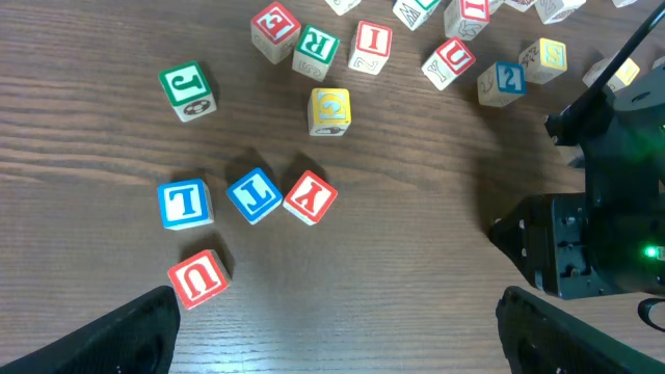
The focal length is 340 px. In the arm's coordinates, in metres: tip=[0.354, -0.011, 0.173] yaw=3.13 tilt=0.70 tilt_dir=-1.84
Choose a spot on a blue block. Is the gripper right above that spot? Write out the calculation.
Blue block: pixel (255, 195)
Where the gripper would land: (284, 276)
Error right in the image ≈ -0.026 m
Error up in the image ≈ 0.059 m
Image right, in the arm's axes = (cos(yaw), sin(yaw)) = (cos(3.13), sin(3.13)) = (-1.000, 0.012)
Image up, in the arm's axes = (-sin(yaw), cos(yaw)) = (-0.012, -1.000)
Move = error right × image right + error up × image up = -0.026 × (-1.000, 0.012) + 0.059 × (-0.012, -1.000) = (0.025, -0.059) m
Target = tip + move = (0.354, -0.011) + (0.025, -0.059) = (0.379, -0.070) m
Distance to move = √(0.025² + (-0.059)²) = 0.064 m
Lined up (within 0.02 m)? 0.064 ≥ 0.02, so no
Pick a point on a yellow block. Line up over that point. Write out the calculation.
Yellow block: pixel (553, 48)
Where the gripper would land: (284, 276)
Error right in the image ≈ 0.247 m
Error up in the image ≈ 0.218 m
Image right, in the arm's axes = (cos(yaw), sin(yaw)) = (cos(3.13), sin(3.13)) = (-1.000, 0.012)
Image up, in the arm's axes = (-sin(yaw), cos(yaw)) = (-0.012, -1.000)
Move = error right × image right + error up × image up = 0.247 × (-1.000, 0.012) + 0.218 × (-0.012, -1.000) = (-0.250, -0.215) m
Target = tip + move = (0.354, -0.011) + (-0.250, -0.215) = (0.104, -0.226) m
Distance to move = √((-0.250)² + (-0.215)²) = 0.330 m
Already lined up (within 0.02 m)? 0.330 ≥ 0.02, so no
